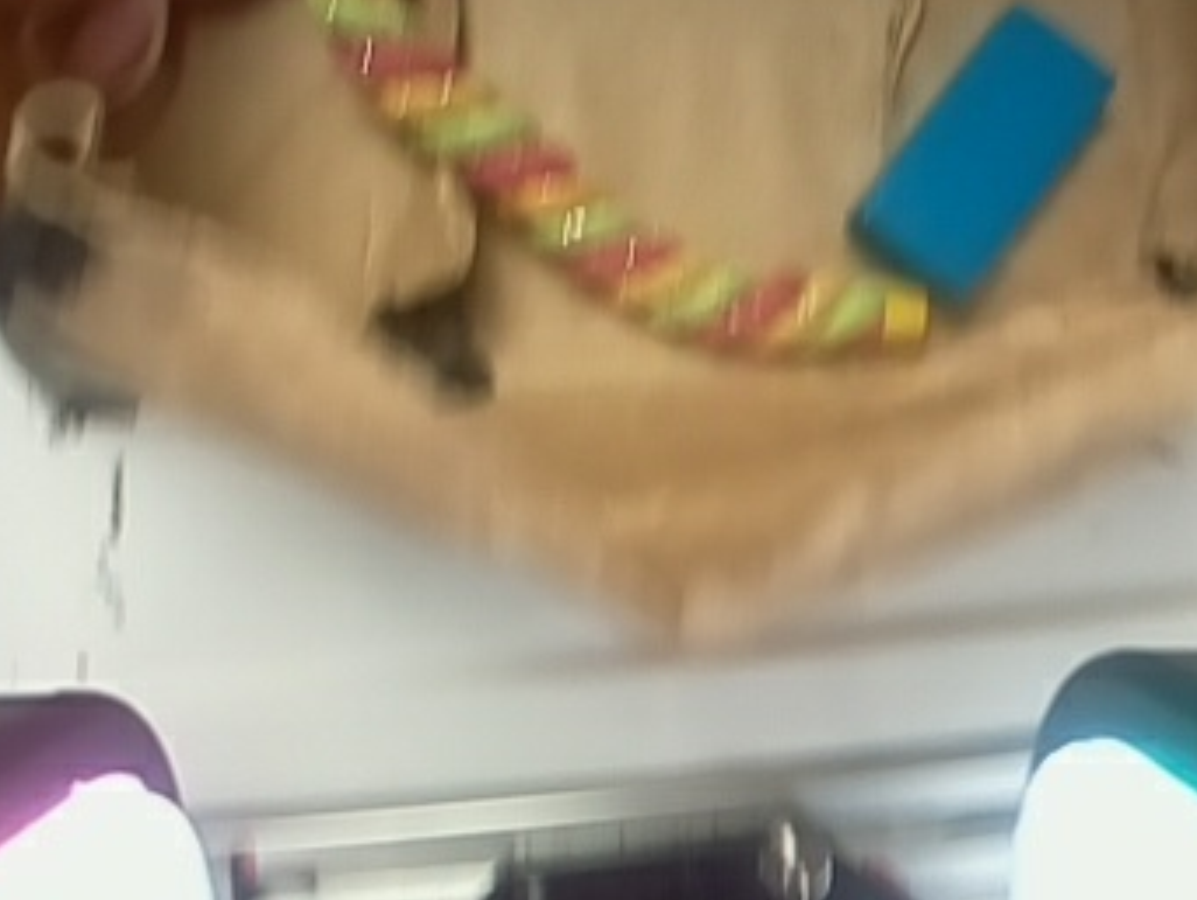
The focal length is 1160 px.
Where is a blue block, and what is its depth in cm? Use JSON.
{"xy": [981, 148], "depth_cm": 25.4}
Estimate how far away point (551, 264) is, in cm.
27.1
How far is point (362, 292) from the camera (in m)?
0.255
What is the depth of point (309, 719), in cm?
26.6
